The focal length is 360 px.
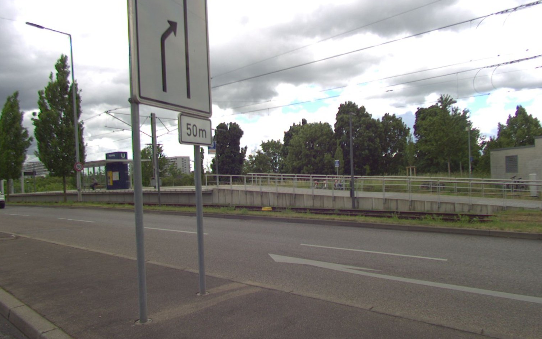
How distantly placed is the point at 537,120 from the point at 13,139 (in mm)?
53328

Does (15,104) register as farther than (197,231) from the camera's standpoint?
Yes

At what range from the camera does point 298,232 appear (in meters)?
9.86

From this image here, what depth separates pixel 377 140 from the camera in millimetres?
43505

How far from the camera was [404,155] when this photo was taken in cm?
4203

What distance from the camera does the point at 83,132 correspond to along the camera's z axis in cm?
2691

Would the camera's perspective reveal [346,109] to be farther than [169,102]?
Yes

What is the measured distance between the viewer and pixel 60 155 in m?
24.7

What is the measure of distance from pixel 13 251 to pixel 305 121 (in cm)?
4666

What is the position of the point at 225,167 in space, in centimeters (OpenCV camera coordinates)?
(-720, -24, 5639)

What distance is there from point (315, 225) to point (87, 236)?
6.76m

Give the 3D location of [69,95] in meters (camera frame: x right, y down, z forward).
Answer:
(-14.67, -5.22, 25.79)

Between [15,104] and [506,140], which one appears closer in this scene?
[15,104]

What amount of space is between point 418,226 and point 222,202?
50.8 ft

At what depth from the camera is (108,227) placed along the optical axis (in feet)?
40.1

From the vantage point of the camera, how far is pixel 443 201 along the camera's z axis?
15.7m

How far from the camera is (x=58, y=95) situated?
26.0 metres

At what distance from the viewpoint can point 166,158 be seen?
5333 cm

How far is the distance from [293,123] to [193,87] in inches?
1936

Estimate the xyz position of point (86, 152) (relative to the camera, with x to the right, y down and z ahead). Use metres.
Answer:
(-13.90, -1.27, 26.65)

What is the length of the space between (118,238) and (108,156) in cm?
2827

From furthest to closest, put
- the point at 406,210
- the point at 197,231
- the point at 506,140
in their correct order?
the point at 506,140 > the point at 406,210 > the point at 197,231

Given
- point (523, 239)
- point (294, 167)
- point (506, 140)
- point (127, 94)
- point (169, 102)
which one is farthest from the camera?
point (294, 167)
